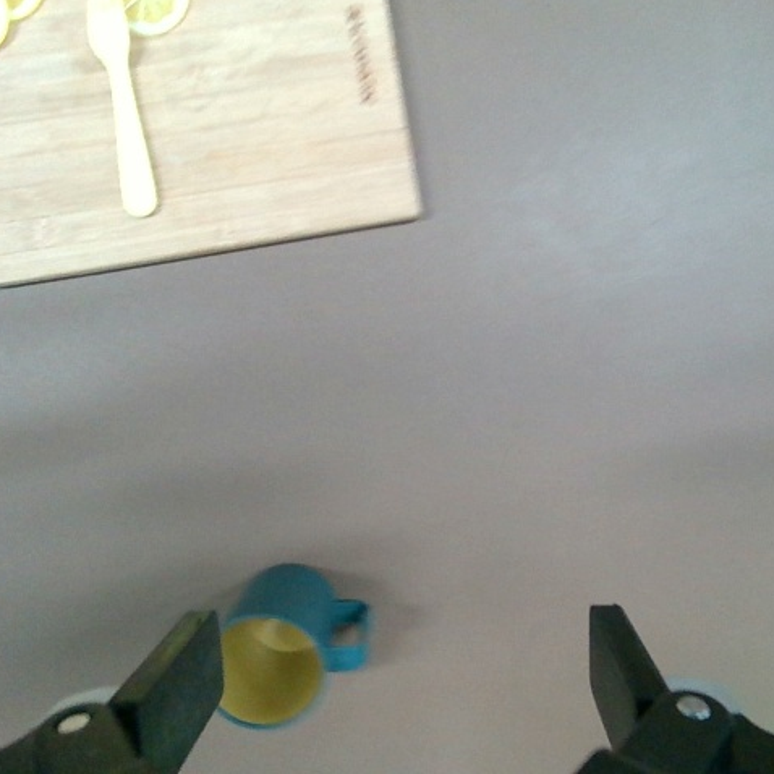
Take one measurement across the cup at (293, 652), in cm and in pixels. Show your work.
Real size ≈ 11.3 cm
Endpoints: (291, 719), (297, 564)
Apparent size = √((297 - 291)² + (719 - 564)²) = 155 px
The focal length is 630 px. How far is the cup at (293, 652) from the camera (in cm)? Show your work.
Depth = focal length · real size / apparent size = 630 · 11.3 / 155 = 45.9 cm
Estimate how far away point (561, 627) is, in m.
0.517
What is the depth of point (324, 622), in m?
0.433
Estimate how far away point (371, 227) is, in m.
0.473
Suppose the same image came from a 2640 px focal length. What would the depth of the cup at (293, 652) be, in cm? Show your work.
Depth = focal length · real size / apparent size = 2640 · 11.3 / 155 = 192.5 cm
